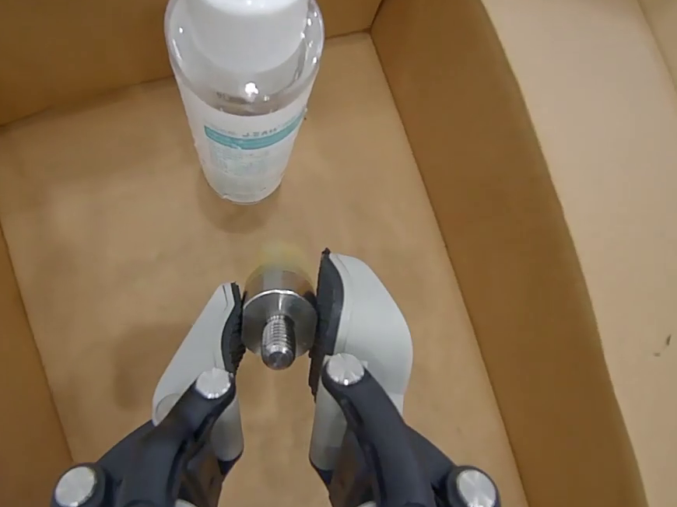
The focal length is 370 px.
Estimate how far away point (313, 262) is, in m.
0.184
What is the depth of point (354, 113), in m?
0.191
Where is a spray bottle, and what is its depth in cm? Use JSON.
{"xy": [244, 19], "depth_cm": 7.1}
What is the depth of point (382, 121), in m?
0.193
